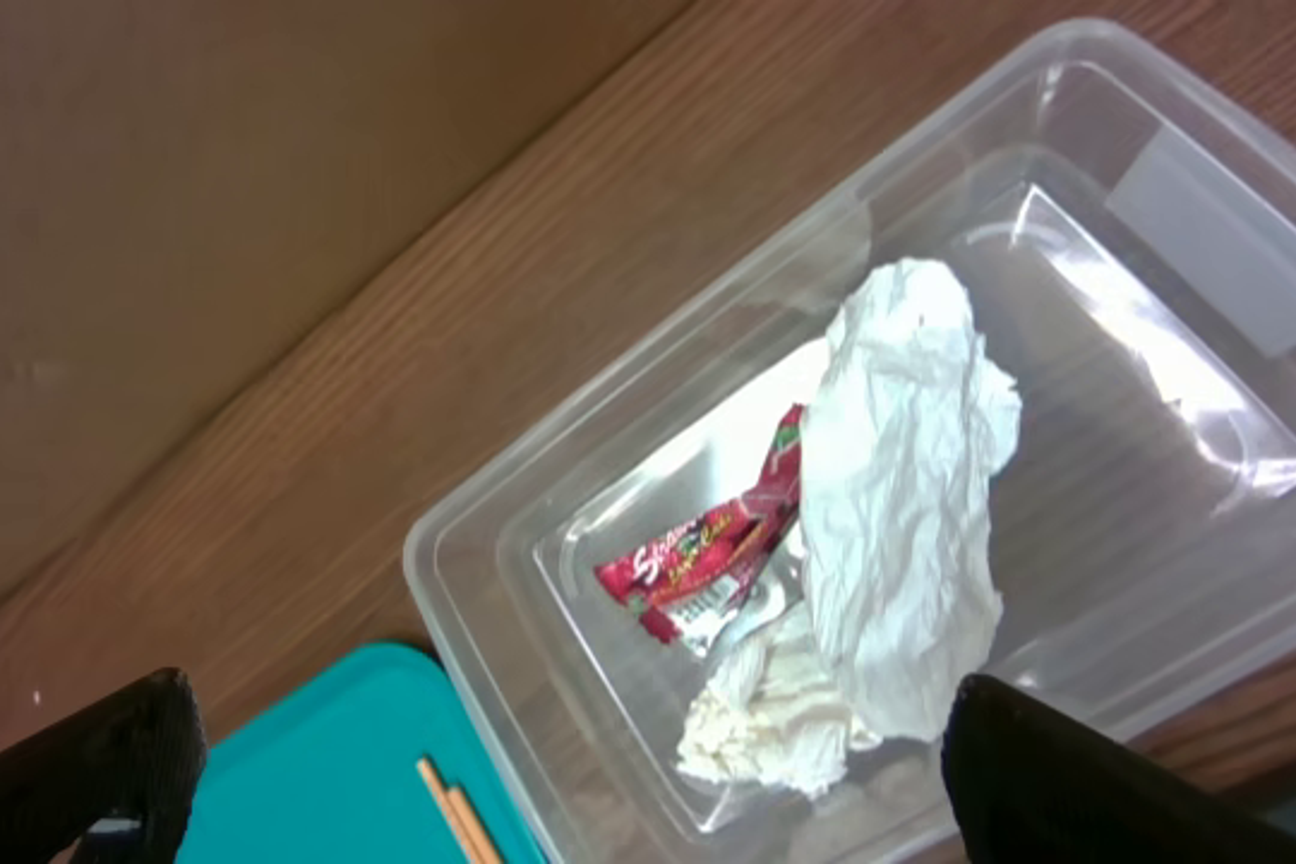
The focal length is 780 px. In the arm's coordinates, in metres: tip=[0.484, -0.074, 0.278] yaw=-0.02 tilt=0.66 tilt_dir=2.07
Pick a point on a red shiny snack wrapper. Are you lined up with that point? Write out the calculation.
Red shiny snack wrapper: pixel (685, 577)
Going straight down, the gripper lands at: (793, 583)
Error right in the picture ≈ -0.041 m
Error up in the picture ≈ 0.003 m
Picture right, in the arm's axes = (cos(yaw), sin(yaw)) = (cos(-0.02), sin(-0.02)) = (1.000, -0.020)
Picture up, in the arm's axes = (-sin(yaw), cos(yaw)) = (0.020, 1.000)
Move = error right × picture right + error up × picture up = -0.041 × (1.000, -0.020) + 0.003 × (0.020, 1.000) = (-0.041, 0.004) m
Target = tip + move = (0.484, -0.074) + (-0.041, 0.004) = (0.443, -0.070) m
Length of the move = √((-0.041)² + 0.004²) = 0.041 m
Lined up (within 0.02 m)? 0.041 ≥ 0.02, so no
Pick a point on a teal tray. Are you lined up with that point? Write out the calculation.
Teal tray: pixel (313, 793)
Going straight down, the gripper lands at: (793, 583)
Error right in the picture ≈ -0.267 m
Error up in the picture ≈ -0.127 m
Picture right, in the arm's axes = (cos(yaw), sin(yaw)) = (cos(-0.02), sin(-0.02)) = (1.000, -0.020)
Picture up, in the arm's axes = (-sin(yaw), cos(yaw)) = (0.020, 1.000)
Move = error right × picture right + error up × picture up = -0.267 × (1.000, -0.020) + (-0.127) × (0.020, 1.000) = (-0.270, -0.122) m
Target = tip + move = (0.484, -0.074) + (-0.270, -0.122) = (0.214, -0.196) m
Length of the move = √((-0.270)² + (-0.122)²) = 0.296 m
Lined up (within 0.02 m)? 0.296 ≥ 0.02, so no
